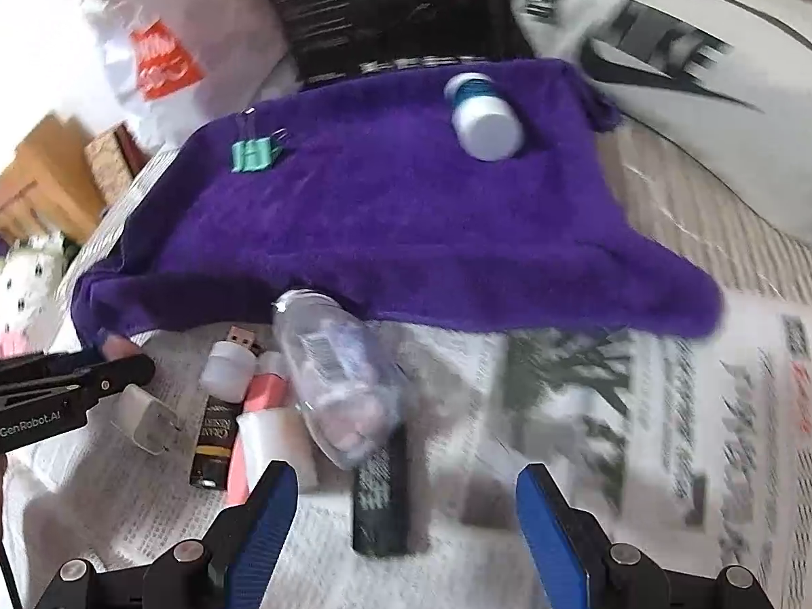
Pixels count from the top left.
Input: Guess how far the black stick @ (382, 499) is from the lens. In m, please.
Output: About 0.147 metres
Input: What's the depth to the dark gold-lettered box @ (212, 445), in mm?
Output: About 179 millimetres
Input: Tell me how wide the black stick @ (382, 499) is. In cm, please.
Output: About 2.2 centimetres
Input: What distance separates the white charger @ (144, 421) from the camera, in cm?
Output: About 18.1 centimetres
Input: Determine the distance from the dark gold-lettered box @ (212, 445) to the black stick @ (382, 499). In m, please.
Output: About 0.089 metres
